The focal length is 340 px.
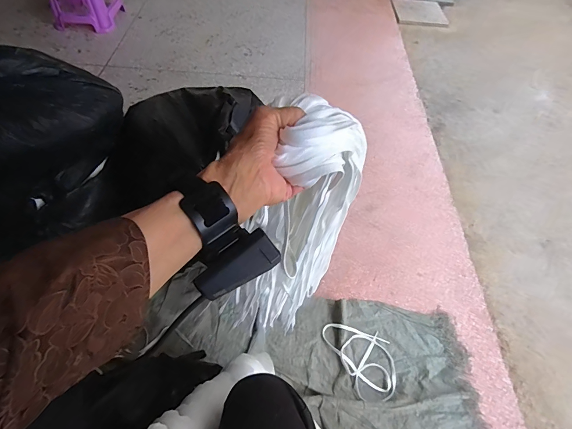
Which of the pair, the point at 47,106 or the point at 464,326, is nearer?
the point at 47,106

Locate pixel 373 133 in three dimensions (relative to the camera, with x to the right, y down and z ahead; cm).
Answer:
(36.5, -34.2, 147.7)

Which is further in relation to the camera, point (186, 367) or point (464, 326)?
point (464, 326)

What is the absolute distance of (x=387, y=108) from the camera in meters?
1.61

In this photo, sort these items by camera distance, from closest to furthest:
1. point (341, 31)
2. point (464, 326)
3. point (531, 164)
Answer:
1. point (464, 326)
2. point (531, 164)
3. point (341, 31)

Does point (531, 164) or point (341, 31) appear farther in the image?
point (341, 31)

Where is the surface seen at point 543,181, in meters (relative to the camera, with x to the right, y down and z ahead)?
(1.011, -0.130, 1.440)

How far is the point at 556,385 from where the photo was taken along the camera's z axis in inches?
37.99

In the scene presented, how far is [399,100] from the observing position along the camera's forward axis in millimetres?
1655

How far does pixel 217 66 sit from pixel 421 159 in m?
1.38

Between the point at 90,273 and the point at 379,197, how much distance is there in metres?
1.18

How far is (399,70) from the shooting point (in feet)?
5.98

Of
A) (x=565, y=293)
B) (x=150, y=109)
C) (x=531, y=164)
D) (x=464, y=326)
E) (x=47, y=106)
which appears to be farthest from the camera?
(x=531, y=164)

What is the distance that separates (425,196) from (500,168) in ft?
1.46

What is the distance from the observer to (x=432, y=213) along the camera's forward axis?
4.035 ft

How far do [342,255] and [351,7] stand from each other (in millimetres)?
2061

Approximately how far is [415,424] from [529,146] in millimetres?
1298

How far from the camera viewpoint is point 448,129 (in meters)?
1.60

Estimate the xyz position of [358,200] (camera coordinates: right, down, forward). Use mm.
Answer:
(261, -50, 1265)

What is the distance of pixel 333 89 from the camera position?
5.563 ft

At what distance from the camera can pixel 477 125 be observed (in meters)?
1.63

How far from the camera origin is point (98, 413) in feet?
1.91

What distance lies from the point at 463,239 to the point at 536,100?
1.11 meters
